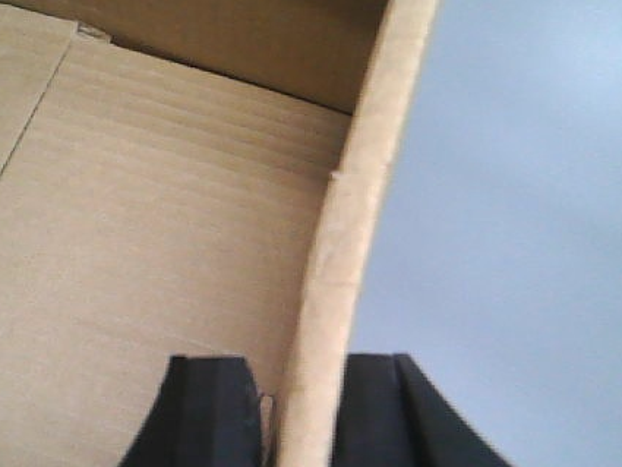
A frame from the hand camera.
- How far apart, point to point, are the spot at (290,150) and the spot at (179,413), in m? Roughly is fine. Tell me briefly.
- I get 0.23 m.
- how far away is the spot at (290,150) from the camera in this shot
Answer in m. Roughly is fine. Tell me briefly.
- Looks like 0.32 m.
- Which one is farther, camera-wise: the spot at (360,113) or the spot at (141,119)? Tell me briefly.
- It would be the spot at (141,119).
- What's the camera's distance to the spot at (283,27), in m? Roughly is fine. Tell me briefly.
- Close to 0.29 m.
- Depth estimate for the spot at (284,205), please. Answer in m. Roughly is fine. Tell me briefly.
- It's 0.31 m away.
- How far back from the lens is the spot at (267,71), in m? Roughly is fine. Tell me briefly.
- Its depth is about 0.32 m.
